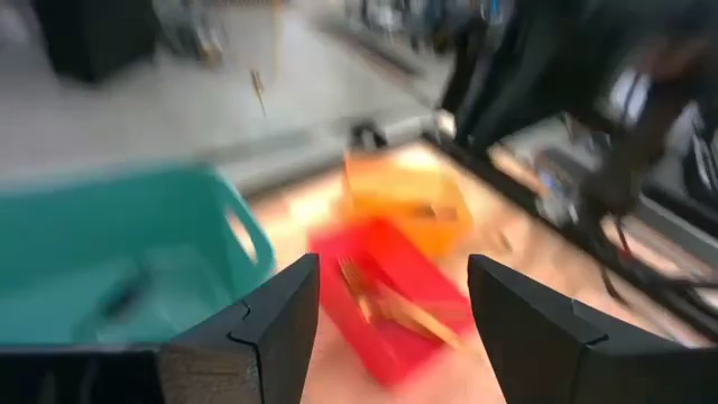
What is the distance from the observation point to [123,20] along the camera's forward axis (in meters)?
2.039

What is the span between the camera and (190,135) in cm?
196.9

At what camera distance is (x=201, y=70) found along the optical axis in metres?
2.530

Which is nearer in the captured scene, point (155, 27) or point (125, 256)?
point (125, 256)

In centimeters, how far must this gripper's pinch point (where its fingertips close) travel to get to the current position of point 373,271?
38.5

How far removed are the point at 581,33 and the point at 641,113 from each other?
424 millimetres

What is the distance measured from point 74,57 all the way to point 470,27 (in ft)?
7.831

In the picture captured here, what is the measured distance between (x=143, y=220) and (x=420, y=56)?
4255mm

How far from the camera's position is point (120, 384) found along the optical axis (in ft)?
0.115

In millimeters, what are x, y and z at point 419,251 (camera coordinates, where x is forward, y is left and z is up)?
(448, -70, -57)

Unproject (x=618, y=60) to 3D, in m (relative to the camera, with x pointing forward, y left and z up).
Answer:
(0.181, -0.129, 0.073)

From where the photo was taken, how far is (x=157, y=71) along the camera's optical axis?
235.2cm

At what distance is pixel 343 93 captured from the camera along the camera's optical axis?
2879mm

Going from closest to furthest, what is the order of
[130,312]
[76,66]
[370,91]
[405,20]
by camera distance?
[130,312] → [76,66] → [370,91] → [405,20]

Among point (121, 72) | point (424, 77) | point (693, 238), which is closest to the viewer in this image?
point (693, 238)

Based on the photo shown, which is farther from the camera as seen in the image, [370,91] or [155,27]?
[370,91]

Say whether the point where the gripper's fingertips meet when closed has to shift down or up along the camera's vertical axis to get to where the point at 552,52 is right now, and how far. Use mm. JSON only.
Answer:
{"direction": "up", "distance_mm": 99}

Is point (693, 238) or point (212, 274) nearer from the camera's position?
point (212, 274)

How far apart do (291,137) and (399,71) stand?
73.48 inches

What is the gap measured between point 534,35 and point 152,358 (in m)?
0.227

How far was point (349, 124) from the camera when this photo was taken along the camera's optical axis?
255.1cm

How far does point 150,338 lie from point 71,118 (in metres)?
2.004

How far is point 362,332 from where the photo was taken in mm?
367

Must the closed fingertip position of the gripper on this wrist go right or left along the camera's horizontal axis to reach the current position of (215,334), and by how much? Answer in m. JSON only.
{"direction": "left", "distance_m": 0.034}

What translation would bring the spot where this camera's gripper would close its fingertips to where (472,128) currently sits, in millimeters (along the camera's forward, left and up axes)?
(124, -61, 69)

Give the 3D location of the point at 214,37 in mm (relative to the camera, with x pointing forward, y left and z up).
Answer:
(2925, 1196, 1361)

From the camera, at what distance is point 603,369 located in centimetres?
5.5
